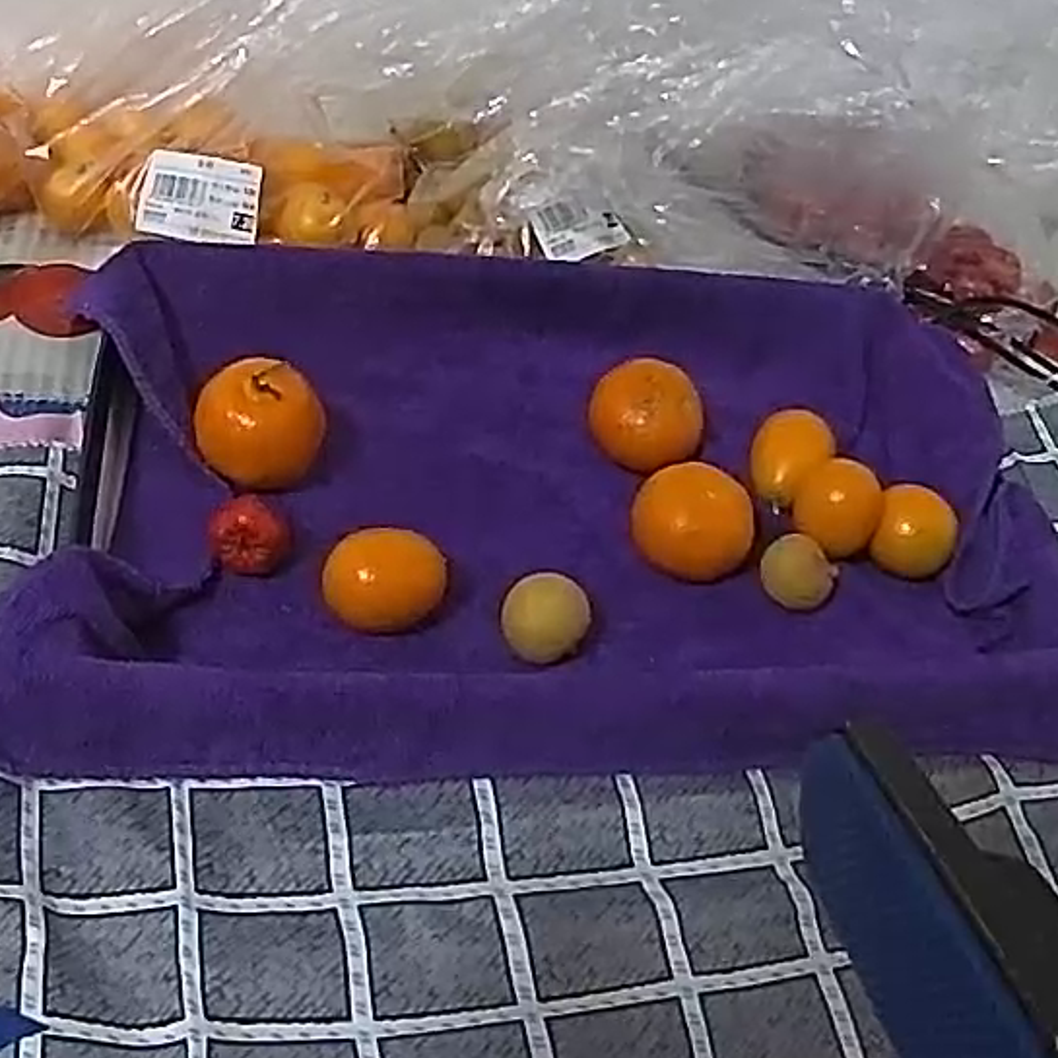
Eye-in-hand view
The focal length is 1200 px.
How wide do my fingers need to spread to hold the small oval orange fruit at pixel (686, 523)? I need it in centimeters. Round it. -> 4 centimeters
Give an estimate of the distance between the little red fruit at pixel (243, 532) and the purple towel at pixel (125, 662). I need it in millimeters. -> 70 millimeters
